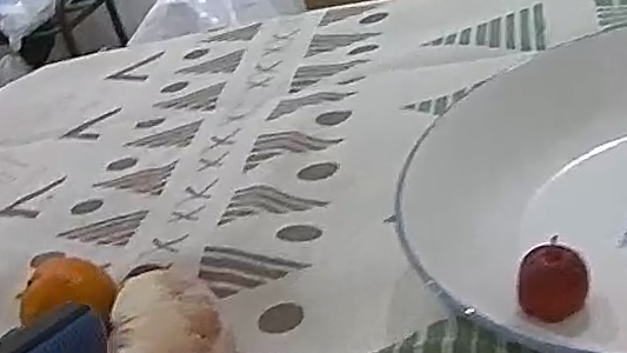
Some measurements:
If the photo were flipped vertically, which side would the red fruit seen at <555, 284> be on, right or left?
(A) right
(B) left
A
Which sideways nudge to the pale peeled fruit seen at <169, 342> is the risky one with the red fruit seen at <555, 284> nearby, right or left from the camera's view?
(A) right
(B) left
A
